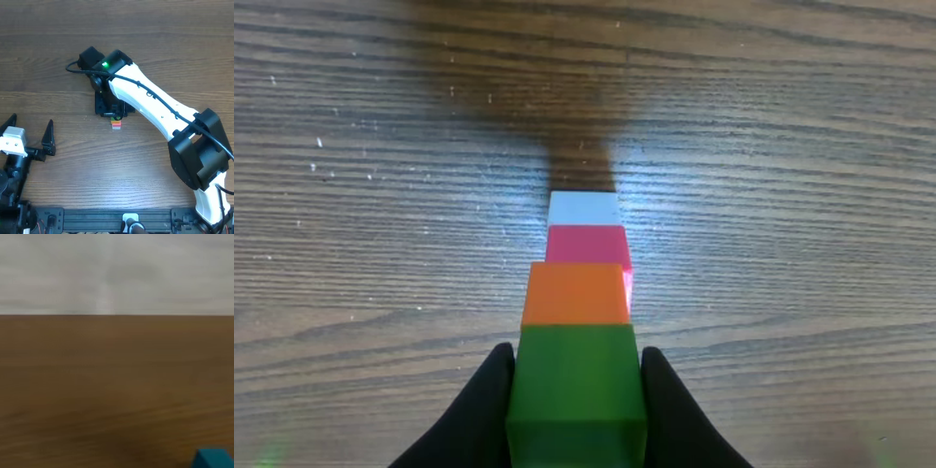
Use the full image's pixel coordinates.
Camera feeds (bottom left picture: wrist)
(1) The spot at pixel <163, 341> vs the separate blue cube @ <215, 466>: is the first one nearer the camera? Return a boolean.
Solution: False
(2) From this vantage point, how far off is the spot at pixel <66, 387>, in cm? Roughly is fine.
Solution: Roughly 46cm.
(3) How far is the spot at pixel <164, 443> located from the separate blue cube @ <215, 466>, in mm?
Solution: Roughly 63mm in a straight line.
